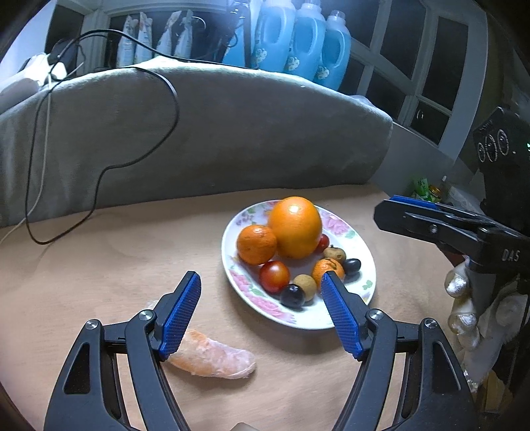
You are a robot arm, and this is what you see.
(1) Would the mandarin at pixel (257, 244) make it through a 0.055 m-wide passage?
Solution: Yes
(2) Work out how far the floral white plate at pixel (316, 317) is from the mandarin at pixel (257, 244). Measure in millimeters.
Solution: About 88 mm, straight-line.
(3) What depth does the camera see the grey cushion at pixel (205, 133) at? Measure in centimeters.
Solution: Around 23.8 cm.
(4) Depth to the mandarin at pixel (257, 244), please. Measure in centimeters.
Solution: Somewhere near 19.1 cm.
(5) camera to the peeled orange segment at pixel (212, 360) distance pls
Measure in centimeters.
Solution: Looks like 12.6 cm.
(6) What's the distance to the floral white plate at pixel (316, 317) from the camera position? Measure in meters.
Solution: Looks like 0.167 m.
